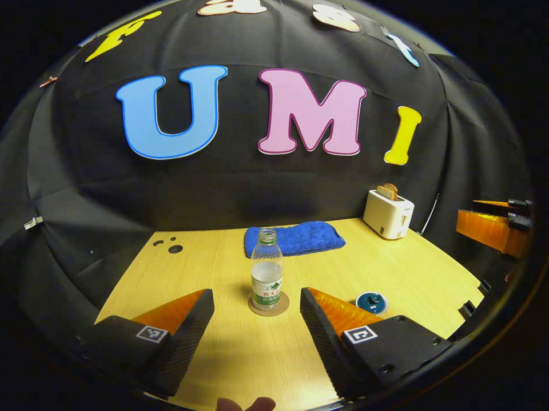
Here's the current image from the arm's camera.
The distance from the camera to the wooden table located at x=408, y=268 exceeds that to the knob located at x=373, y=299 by 173 mm.
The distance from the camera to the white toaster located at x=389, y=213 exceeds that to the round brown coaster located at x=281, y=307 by 243 mm.
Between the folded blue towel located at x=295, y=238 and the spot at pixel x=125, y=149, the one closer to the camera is the spot at pixel x=125, y=149.
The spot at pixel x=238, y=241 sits 627 mm from the camera.
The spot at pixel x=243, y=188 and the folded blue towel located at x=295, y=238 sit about 258 mm from each other.
